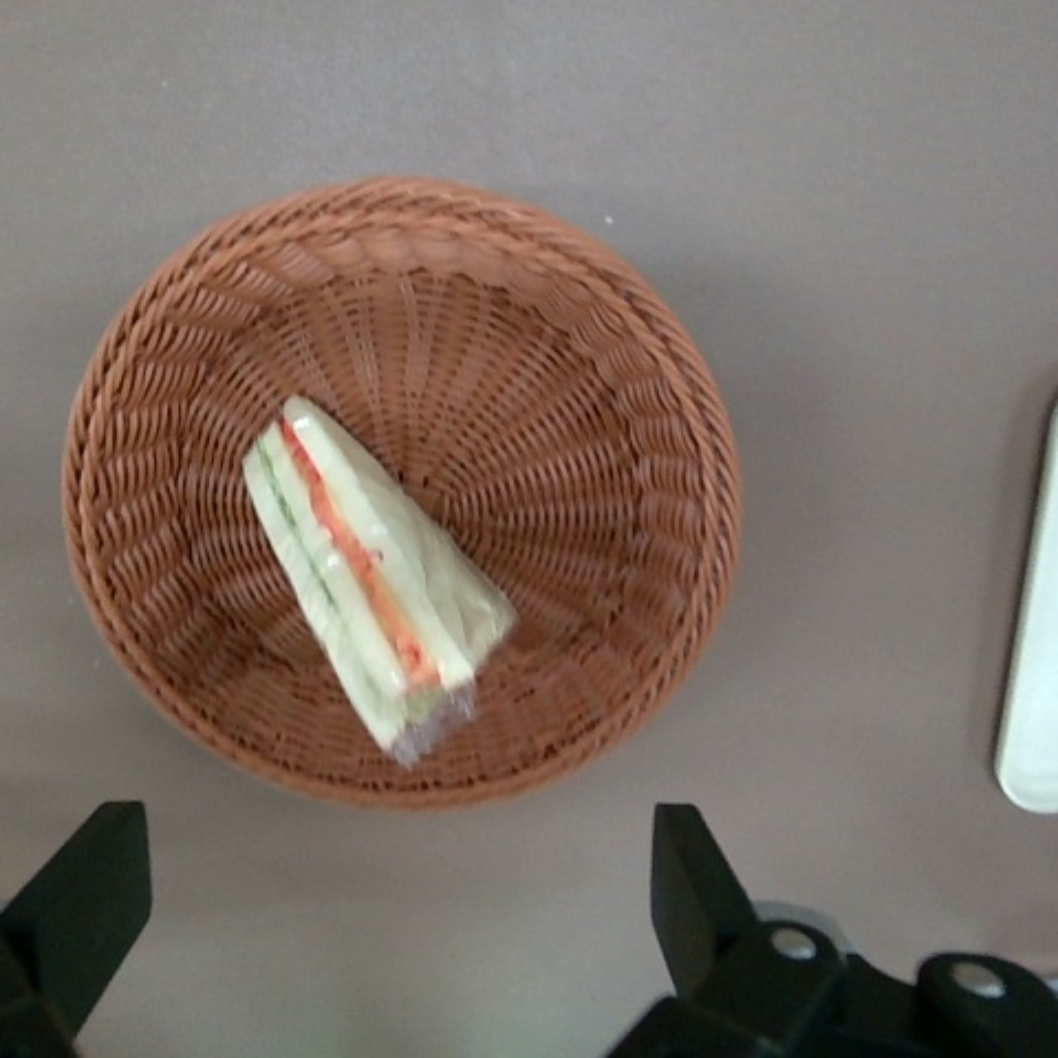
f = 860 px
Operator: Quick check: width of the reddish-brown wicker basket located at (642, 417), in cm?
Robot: 28.7 cm
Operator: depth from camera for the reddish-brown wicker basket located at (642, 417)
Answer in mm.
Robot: 379 mm
